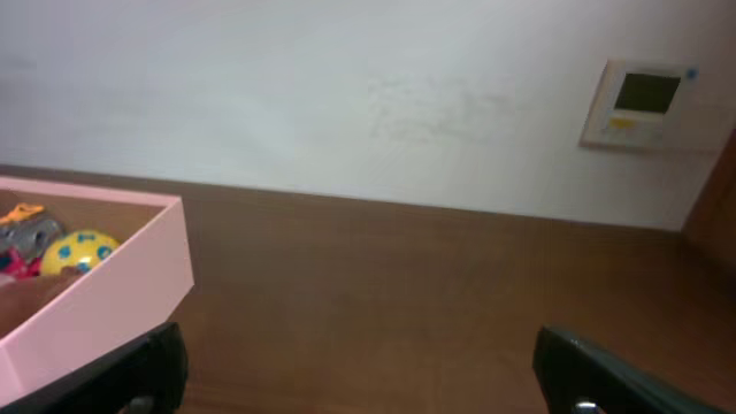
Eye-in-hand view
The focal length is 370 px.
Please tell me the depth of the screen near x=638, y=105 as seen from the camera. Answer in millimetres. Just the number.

556

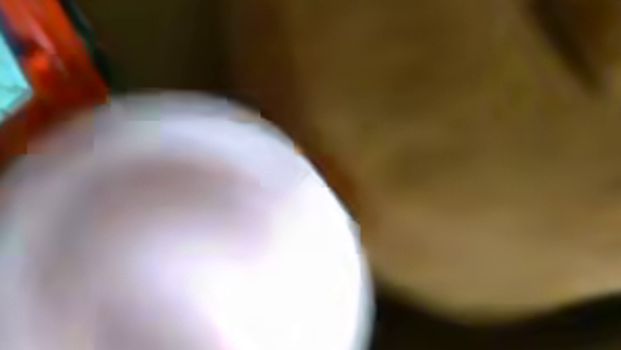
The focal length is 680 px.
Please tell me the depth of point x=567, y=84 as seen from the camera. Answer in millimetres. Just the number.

130

